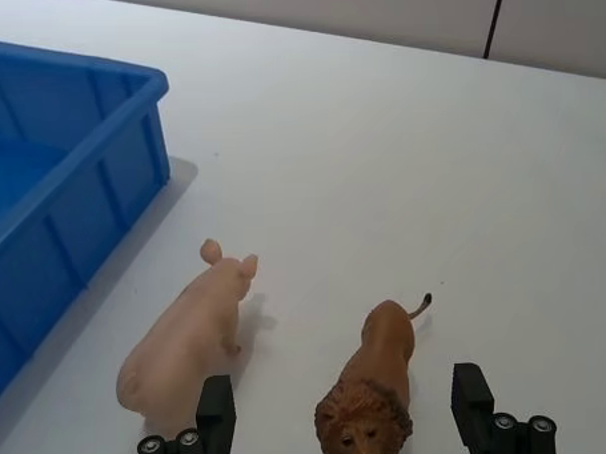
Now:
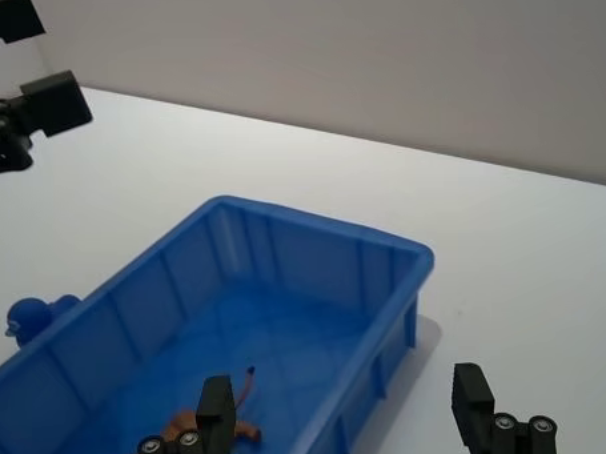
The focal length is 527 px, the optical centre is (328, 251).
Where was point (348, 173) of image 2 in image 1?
[115, 36]
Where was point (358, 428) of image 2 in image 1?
[97, 257]
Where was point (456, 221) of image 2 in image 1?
[225, 75]
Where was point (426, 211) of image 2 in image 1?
[195, 67]
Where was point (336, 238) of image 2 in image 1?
[67, 73]
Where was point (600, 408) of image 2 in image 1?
[339, 217]
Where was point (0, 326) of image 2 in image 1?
out of view
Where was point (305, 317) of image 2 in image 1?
[52, 169]
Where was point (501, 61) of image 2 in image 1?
out of view
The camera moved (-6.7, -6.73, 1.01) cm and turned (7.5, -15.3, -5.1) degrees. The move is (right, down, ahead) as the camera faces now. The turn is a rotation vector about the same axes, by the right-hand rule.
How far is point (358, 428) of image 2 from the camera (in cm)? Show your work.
Same point in image 1: (97, 257)
Lens distortion: small
Corrected for the turn = (97, 257) rotated by (-7.5, 15.3, 5.1) degrees = (247, 310)
Parallax in y = 310 - 428 = -118 px
Pixels from centre = 310 - 251 = 59 px
Depth = (focal length * move down - pixels from centre * move ahead) / parallax = (527 * (-6.73) - 59 * 1.01) / (-118) = (-3546.71 - 59.59) / (-118) = -3606.3 / (-118) = 30.6 cm
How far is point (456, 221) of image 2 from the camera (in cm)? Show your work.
Same point in image 1: (225, 75)
Lens distortion: small
Corrected for the turn = (225, 75) rotated by (-7.5, 15.3, 5.1) degrees = (380, 149)
Parallax in x = 380 - 456 = -76 px
Pixels from centre = 380 - 328 = 52 px
Depth = (focal length * move right - pixels from centre * move ahead) / parallax = (527 * (-6.7) - 52 * 1.01) / (-76) = (-3530.9 - 52.52) / (-76) = -3583.42 / (-76) = 47.2 cm
